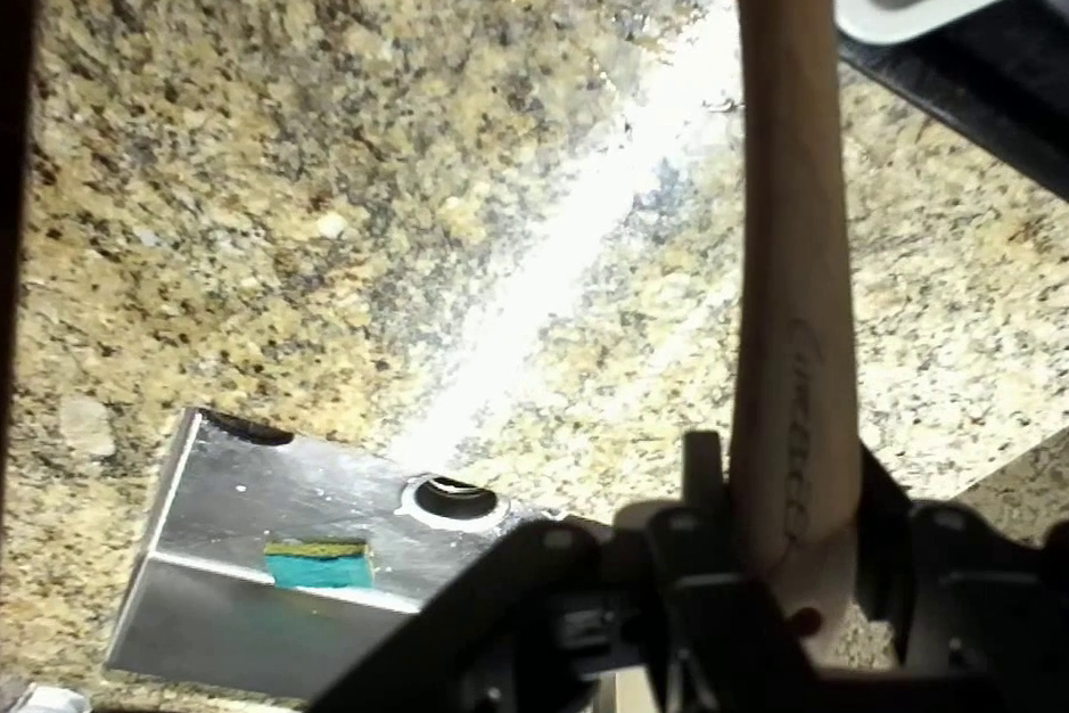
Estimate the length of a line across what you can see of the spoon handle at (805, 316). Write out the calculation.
Physical span ~ 1.9 cm
Edges: (742, 316), (852, 316)
Span in the image = 852 - 742 = 110 px
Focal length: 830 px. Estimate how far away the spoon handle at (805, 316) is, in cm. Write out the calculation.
Depth = focal length * physical span / span in the image = 830 * 1.9 / 110 = 14.3 cm
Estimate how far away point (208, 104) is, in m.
0.366
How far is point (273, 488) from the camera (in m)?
0.880
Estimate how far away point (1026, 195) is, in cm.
41.7
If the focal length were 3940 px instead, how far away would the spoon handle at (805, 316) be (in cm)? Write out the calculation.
Depth = focal length * physical span / span in the image = 3940 * 1.9 / 110 = 68.1 cm
